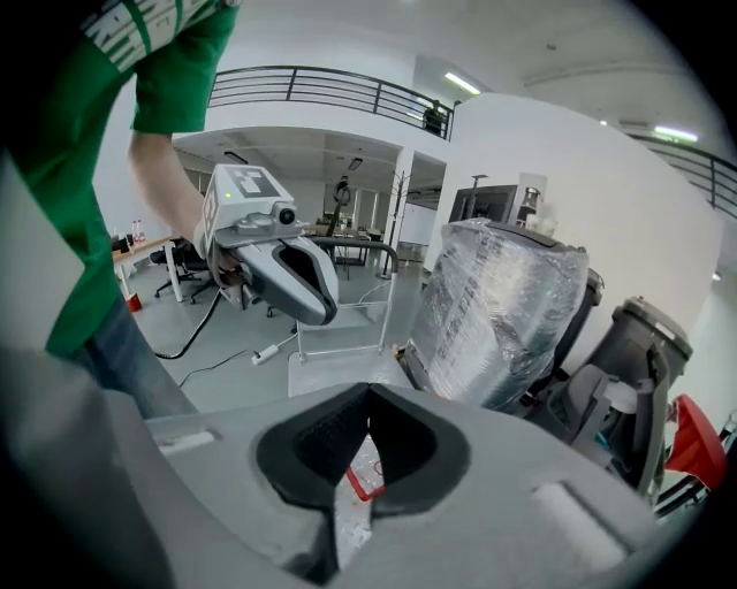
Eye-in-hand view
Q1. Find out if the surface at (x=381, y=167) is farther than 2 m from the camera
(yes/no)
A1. yes

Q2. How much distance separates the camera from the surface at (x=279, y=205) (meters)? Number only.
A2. 0.165

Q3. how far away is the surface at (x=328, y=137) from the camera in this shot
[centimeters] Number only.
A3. 237.3

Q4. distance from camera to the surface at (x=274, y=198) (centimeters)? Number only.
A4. 16.8

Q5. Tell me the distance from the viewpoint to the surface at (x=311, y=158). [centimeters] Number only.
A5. 314.7

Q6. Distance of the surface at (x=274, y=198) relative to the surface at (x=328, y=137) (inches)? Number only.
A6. 137.4

